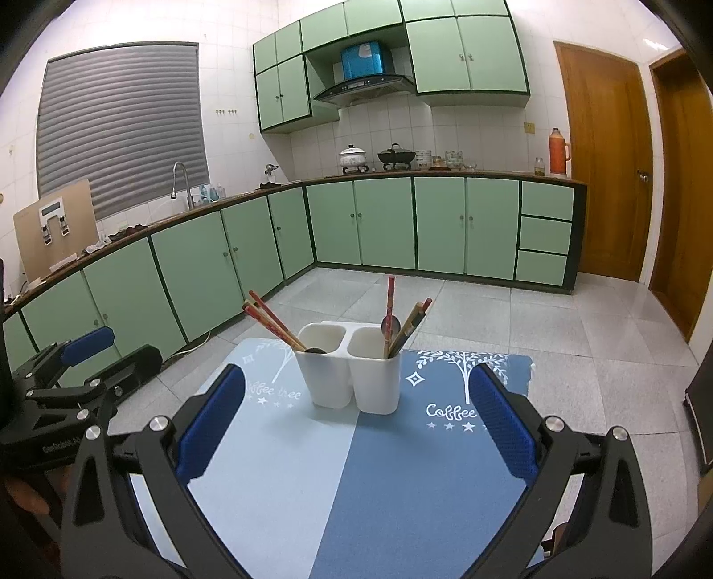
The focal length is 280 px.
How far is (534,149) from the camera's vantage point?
63.52 inches

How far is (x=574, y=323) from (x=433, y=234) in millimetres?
1129

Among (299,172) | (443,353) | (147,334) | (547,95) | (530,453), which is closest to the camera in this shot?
(530,453)

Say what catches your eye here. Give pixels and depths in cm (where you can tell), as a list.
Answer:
- white two-compartment utensil holder (352, 374): 36.5 cm
- metal spoon (394, 328)
- blue mat (357, 490): 27.9 cm

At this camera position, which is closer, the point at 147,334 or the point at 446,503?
the point at 446,503

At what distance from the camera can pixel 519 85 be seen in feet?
3.72

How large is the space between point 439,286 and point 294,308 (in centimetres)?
101.7

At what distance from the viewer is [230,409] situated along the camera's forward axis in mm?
96

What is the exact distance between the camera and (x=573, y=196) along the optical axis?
4.021 feet

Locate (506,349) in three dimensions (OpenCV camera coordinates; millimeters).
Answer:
(735, 286, 1190)

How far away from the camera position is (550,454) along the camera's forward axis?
5.3cm

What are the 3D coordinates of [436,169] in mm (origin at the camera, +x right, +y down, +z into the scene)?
(551, -852, 1719)

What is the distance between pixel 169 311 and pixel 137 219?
789 mm

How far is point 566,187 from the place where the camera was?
123.0 centimetres

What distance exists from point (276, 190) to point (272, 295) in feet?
2.65

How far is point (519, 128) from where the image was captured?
159.1cm

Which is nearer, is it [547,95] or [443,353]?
[443,353]

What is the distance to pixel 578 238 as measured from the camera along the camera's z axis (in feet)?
4.32
